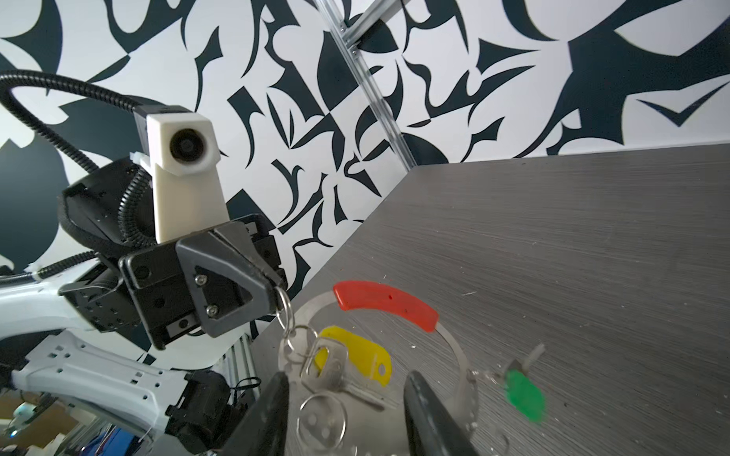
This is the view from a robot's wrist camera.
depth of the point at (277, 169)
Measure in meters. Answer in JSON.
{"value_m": 0.729}
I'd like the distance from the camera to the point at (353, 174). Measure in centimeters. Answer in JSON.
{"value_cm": 85.3}
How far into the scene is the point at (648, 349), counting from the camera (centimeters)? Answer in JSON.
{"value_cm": 27.3}
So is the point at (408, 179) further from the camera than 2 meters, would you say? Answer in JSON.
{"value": false}
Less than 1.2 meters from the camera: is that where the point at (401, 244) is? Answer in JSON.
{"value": true}
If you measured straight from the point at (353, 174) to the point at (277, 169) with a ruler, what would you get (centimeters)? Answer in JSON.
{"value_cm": 24.1}
